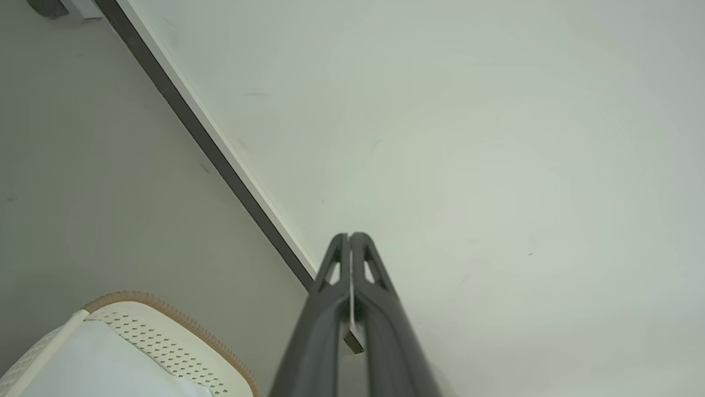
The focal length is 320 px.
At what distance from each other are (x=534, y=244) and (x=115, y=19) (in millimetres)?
1030

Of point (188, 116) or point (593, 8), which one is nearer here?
point (593, 8)

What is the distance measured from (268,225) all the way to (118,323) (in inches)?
17.90

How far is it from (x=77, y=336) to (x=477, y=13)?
753 millimetres

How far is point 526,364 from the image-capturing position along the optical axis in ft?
3.11

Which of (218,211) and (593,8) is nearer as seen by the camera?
(593,8)

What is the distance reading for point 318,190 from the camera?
29.65 inches

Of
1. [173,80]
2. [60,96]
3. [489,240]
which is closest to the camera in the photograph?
[60,96]

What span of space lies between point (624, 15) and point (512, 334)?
792mm

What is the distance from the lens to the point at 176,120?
698mm

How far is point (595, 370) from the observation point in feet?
3.03

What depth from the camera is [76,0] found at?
0.48m

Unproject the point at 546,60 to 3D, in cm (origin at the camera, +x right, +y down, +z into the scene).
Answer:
(34.6, -24.5, 57.1)

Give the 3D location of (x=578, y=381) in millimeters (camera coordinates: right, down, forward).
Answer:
(724, 586, 958)

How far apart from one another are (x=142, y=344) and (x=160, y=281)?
141 mm

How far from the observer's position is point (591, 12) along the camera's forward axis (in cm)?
52.8

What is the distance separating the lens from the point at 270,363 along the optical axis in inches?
26.63

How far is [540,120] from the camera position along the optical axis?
61.8 cm

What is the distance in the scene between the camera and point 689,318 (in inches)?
31.00

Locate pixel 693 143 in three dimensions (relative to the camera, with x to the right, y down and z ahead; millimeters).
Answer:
(661, -108, 596)

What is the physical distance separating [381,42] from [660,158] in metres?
0.60

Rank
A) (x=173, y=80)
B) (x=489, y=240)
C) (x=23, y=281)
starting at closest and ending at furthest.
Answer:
(x=23, y=281) → (x=173, y=80) → (x=489, y=240)

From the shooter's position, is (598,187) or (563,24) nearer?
(563,24)
